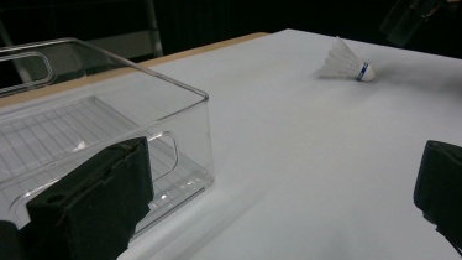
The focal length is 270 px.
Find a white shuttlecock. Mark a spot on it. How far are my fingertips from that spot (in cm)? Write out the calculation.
Where the fingertips would meet: at (281, 156), depth ≈ 11.4 cm
White shuttlecock: at (344, 66), depth ≈ 41.4 cm
Ahead = object depth - fingertip depth = 41.4 - 11.4 = 30.0 cm
Right of the fingertips ≈ 12.3 cm
Down from the fingertips ≈ -12.0 cm
Distance = √(ahead² + right² + down²) = √(30.0² + 12.3² + (-12.0)²) = 34.6 cm
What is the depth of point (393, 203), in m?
0.208
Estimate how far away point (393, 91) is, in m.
0.391
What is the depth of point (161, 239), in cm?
17.9
